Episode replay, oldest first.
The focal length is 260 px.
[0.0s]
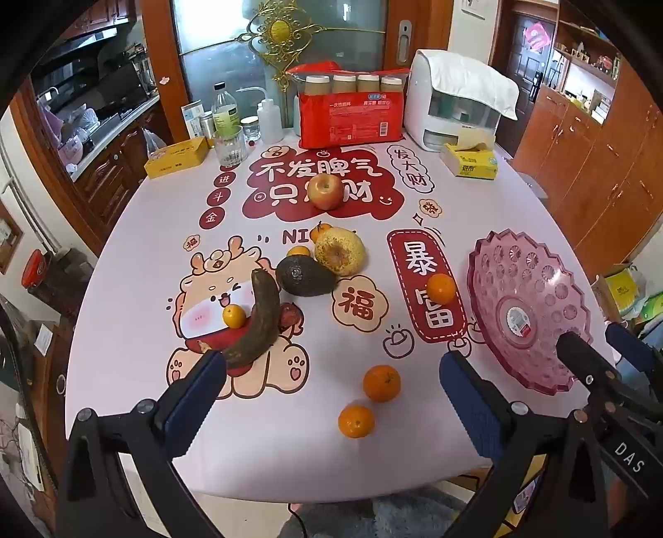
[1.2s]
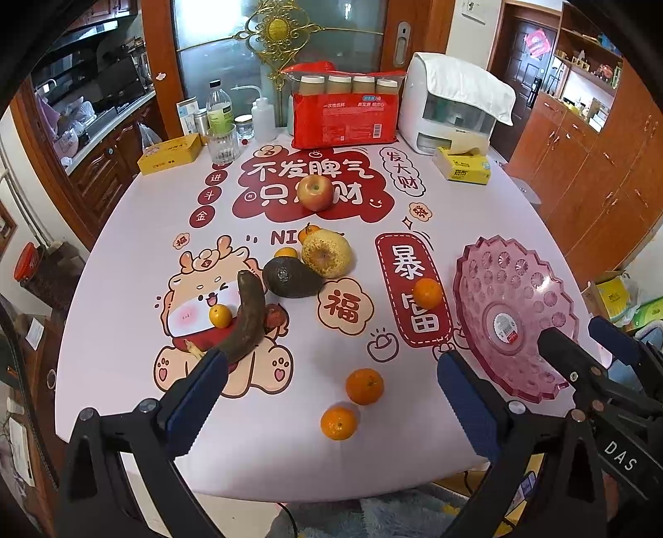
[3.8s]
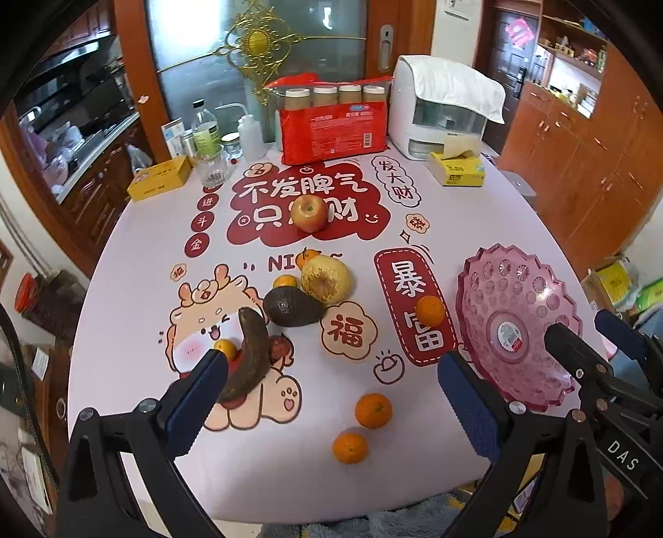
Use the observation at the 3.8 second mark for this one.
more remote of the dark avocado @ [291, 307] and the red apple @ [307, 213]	red apple
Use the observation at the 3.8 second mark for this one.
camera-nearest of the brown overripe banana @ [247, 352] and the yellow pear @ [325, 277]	brown overripe banana
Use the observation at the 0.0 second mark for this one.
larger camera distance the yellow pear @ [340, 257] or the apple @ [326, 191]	apple
